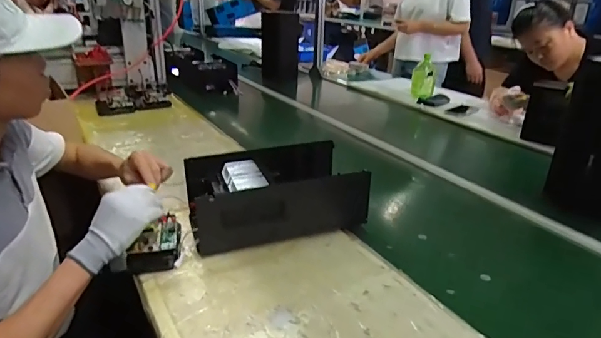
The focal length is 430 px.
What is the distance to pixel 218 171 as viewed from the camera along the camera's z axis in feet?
3.13

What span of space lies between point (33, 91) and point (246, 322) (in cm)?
58.8

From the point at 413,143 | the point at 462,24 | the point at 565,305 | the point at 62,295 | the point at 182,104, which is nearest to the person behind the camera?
the point at 62,295

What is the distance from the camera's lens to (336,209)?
2.935ft

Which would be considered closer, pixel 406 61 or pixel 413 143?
pixel 406 61

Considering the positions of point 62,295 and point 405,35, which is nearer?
point 62,295

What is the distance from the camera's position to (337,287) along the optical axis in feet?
2.47

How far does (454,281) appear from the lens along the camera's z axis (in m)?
0.79

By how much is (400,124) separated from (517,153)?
4.349ft

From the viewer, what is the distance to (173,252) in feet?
2.69

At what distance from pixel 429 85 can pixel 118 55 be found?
1441 millimetres

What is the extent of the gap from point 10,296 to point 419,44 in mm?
2139

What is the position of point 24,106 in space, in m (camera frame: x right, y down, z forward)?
(-0.503, -0.115, 0.790)

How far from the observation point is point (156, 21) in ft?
6.58

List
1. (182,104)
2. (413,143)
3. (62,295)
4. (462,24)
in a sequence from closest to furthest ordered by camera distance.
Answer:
(62,295)
(182,104)
(462,24)
(413,143)

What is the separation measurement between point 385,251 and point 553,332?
33.0 centimetres

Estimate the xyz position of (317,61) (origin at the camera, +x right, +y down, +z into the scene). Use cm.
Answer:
(9.5, -62.0, 248.4)

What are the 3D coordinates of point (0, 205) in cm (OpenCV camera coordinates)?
(-50.8, 6.2, 73.4)

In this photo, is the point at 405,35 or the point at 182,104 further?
the point at 405,35

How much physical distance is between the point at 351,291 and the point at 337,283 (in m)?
0.03

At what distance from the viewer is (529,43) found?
5.219 feet

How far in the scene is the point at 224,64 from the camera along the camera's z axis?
87.28 inches

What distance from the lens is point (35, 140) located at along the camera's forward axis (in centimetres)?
95.7
